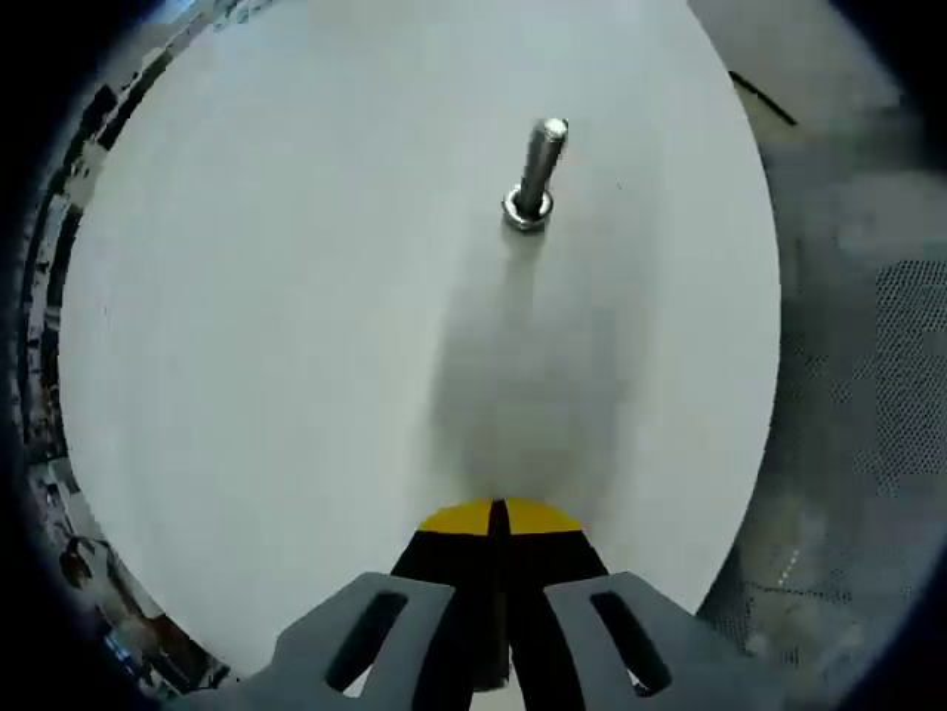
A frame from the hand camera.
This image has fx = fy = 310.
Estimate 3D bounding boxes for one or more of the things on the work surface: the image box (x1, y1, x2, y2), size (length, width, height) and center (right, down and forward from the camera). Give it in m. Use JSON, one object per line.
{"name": "silver metal bolt", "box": [503, 118, 568, 233], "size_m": [0.021, 0.019, 0.062], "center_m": [0.019, -0.063, 0.099]}

